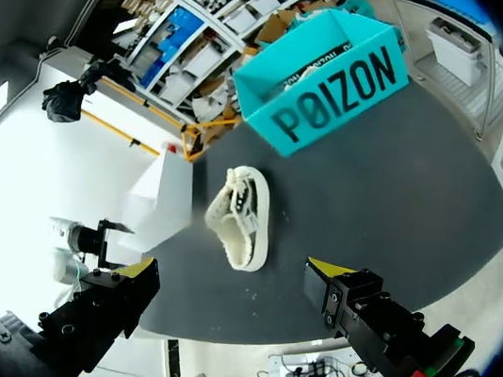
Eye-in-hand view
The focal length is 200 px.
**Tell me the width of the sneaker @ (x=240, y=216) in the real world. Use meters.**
0.143

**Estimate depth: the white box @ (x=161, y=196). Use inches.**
24.1

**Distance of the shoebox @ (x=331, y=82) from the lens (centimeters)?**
30.7

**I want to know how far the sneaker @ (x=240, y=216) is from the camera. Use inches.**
15.4

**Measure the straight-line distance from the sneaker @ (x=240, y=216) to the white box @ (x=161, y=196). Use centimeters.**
33.1

